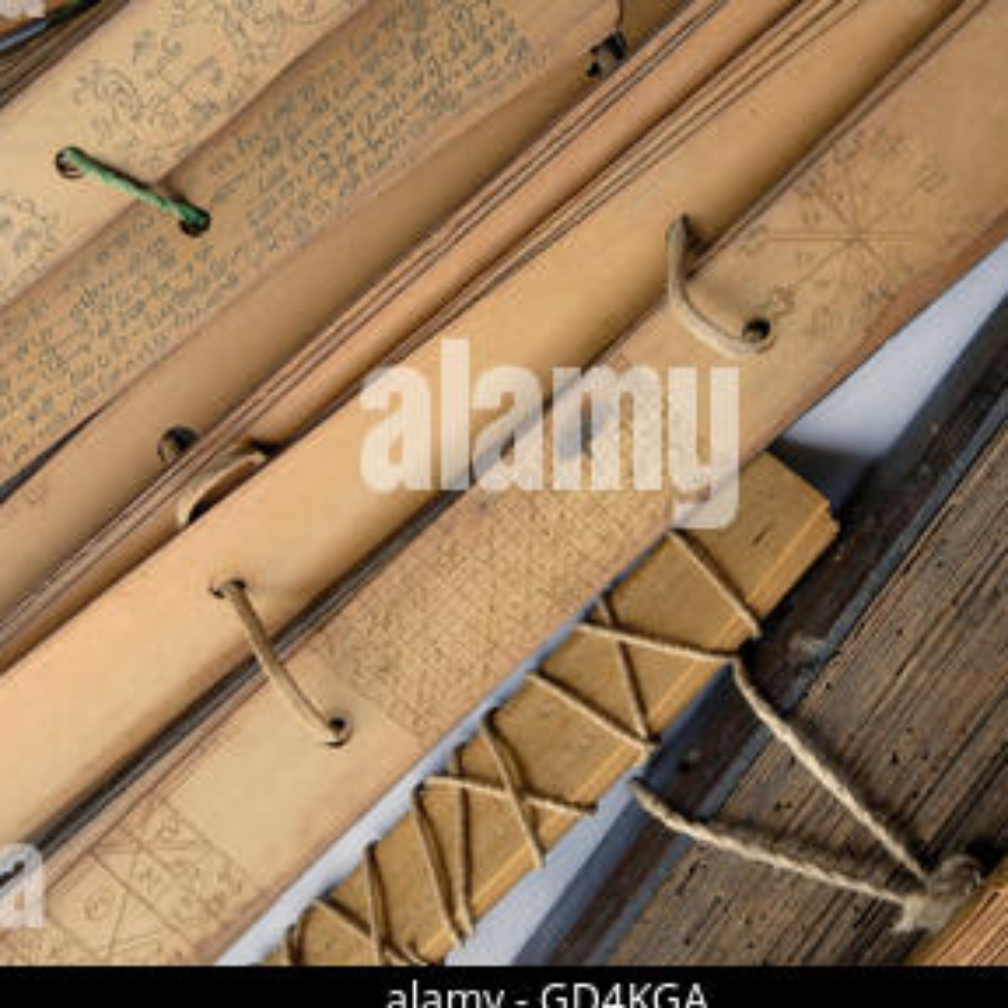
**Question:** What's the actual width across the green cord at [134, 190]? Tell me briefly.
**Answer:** The green cord at [134, 190] is approximately 0.4 cm in width.

